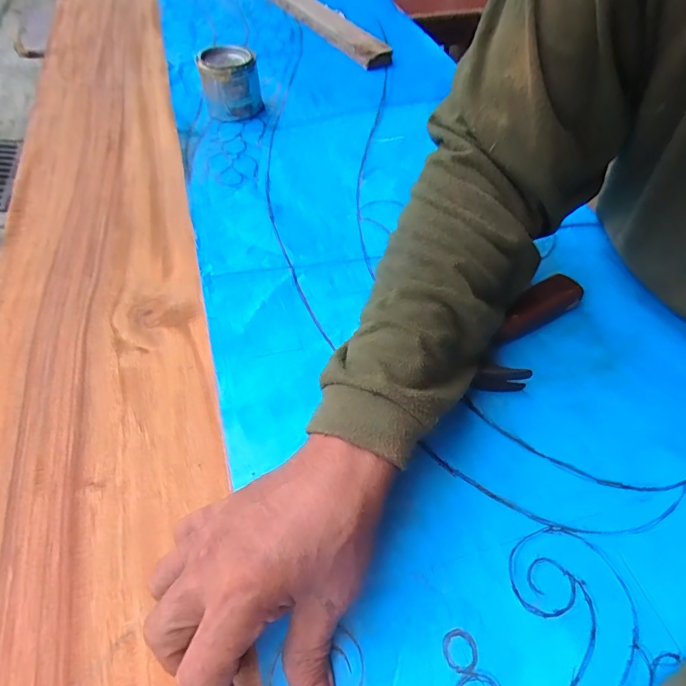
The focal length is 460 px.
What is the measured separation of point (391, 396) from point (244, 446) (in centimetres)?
11.9

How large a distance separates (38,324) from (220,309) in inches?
6.01

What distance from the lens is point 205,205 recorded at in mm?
468

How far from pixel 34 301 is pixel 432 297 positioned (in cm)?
34.6

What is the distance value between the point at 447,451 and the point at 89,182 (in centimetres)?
47.1

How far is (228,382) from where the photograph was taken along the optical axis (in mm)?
344

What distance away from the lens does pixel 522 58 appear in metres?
0.259

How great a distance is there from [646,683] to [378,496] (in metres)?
0.180

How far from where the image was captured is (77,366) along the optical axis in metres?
0.363

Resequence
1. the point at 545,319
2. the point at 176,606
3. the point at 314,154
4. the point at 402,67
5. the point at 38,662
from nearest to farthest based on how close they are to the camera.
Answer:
the point at 176,606
the point at 38,662
the point at 545,319
the point at 314,154
the point at 402,67

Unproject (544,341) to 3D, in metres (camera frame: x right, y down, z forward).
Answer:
(0.169, -0.001, 0.383)

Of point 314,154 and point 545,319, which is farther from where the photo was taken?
point 314,154

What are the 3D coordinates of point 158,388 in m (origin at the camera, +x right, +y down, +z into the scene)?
(-0.142, 0.036, 0.353)

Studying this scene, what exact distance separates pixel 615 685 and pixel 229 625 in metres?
0.209

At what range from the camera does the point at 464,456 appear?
12.35 inches

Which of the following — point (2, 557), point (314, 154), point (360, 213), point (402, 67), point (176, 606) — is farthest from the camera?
point (402, 67)

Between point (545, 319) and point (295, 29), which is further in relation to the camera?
point (295, 29)

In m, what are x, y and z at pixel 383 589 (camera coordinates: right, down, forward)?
(0.024, 0.148, 0.273)

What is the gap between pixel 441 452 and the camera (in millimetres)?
313

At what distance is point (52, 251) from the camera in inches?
17.33

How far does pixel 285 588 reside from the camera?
216 mm

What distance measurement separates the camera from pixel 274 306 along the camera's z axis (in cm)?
40.0

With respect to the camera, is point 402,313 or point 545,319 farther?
point 545,319
